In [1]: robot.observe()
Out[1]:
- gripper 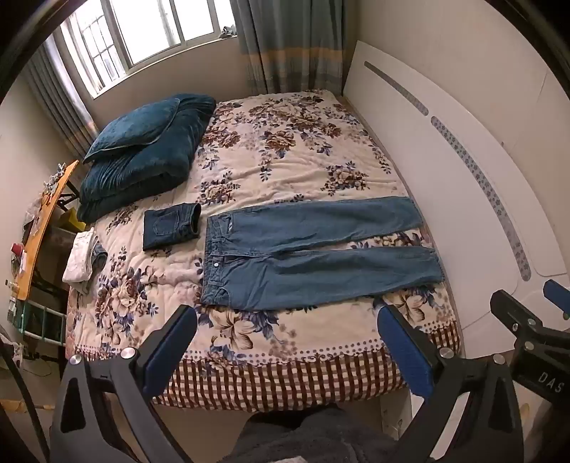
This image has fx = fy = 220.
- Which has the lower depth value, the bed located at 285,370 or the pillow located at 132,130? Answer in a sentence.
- The bed is nearer the lens.
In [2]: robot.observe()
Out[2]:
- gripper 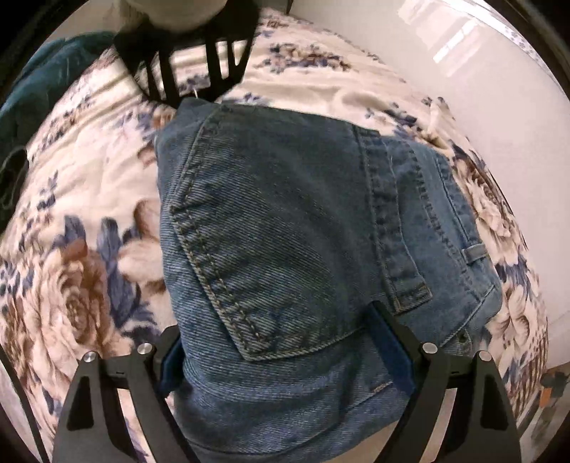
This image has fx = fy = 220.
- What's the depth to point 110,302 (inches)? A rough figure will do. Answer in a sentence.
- I'd say 5 inches.
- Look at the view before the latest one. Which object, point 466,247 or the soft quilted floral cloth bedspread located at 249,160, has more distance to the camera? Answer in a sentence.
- The more distant is the soft quilted floral cloth bedspread located at 249,160.
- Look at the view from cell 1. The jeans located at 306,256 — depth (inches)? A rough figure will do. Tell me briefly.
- Maybe 29 inches.
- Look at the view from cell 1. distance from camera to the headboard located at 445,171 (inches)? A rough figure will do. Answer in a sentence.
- I'd say 25 inches.
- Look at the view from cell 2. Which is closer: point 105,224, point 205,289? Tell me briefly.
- Should be point 205,289.
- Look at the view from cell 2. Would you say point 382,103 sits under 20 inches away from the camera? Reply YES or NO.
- YES.
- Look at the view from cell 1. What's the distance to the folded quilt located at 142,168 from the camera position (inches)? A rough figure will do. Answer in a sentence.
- I'd say 33 inches.
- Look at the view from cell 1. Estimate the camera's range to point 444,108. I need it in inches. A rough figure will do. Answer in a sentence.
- It's roughly 22 inches from the lens.
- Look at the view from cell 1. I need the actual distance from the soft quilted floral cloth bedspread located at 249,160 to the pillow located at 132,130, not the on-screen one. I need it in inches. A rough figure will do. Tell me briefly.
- About 27 inches, straight-line.
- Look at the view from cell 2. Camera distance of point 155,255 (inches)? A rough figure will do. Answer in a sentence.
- That's 6 inches.
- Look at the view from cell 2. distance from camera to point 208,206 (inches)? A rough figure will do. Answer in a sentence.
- It's roughly 3 inches from the lens.
